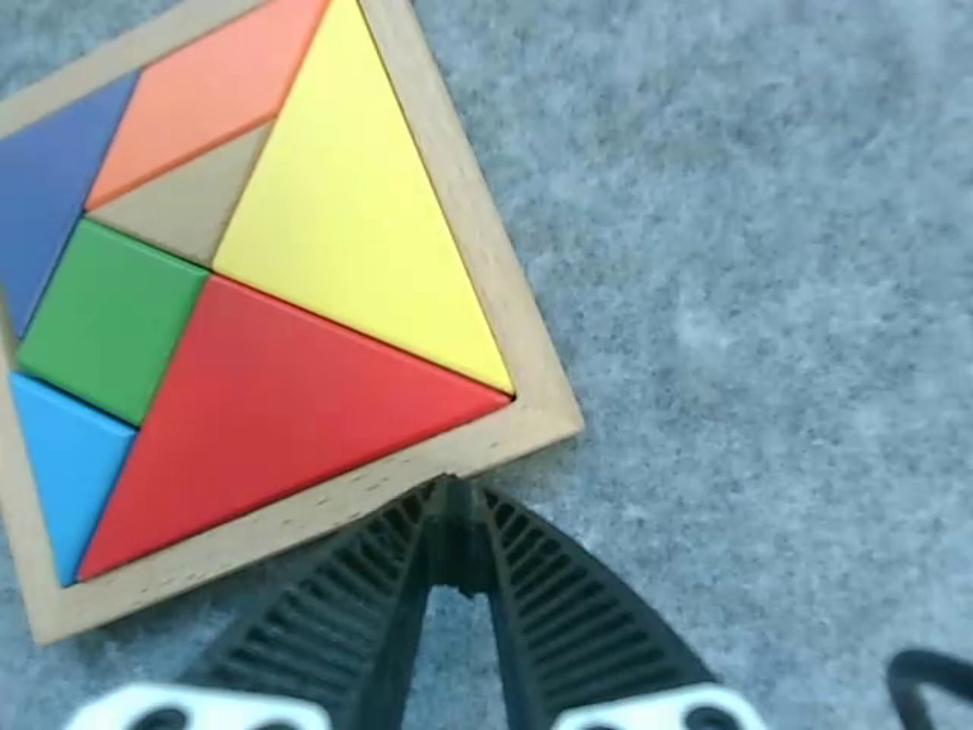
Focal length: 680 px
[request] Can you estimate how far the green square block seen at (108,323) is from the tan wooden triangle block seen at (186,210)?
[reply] 29 millimeters
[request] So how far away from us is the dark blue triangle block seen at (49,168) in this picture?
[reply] 152 millimeters
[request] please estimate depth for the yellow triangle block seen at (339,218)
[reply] 139 millimeters
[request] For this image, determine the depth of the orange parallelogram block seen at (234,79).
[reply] 147 millimeters
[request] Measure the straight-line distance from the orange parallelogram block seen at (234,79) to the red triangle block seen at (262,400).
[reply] 69 millimeters
